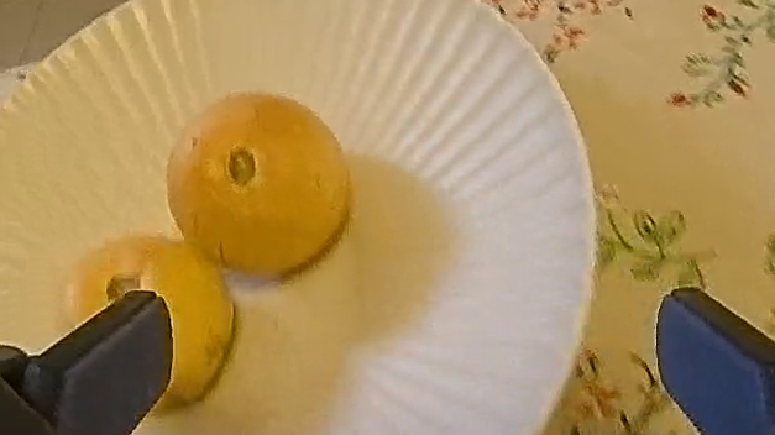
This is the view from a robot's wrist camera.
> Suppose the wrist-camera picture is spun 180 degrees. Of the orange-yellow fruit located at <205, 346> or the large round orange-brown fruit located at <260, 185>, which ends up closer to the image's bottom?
the large round orange-brown fruit
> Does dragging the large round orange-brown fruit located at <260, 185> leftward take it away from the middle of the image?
yes
